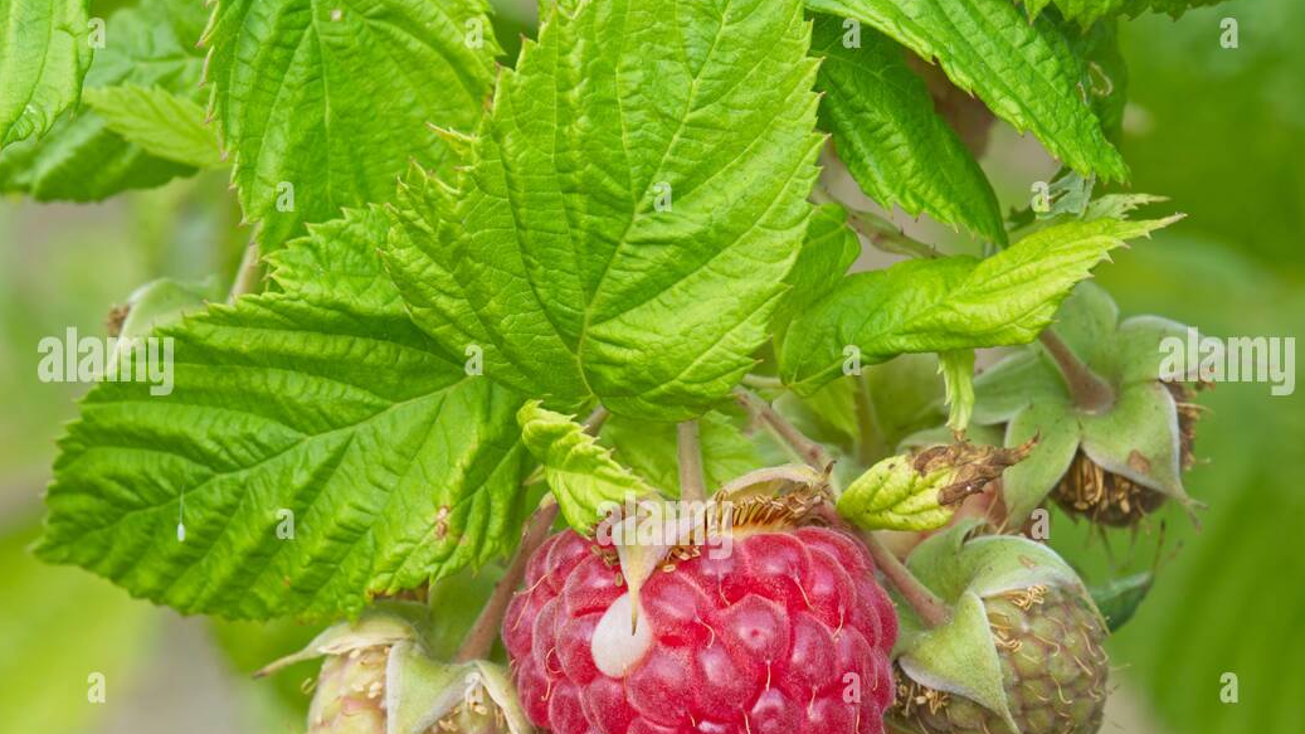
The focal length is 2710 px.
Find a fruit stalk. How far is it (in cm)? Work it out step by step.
Pixel: (842, 524)
Opposite edges: (745, 390), (941, 625)
Span in pixels = √((941 - 745)² + (625 - 390)²) = 306 px
Actual span ≈ 1.6 cm
Distance = focal length · actual span / span in pixels = 2710 · 1.6 / 306 = 14.2 cm
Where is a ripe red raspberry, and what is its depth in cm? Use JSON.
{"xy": [714, 713], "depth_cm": 13.8}
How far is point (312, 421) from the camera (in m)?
0.145
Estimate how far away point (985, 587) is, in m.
0.142
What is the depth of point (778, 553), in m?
0.138
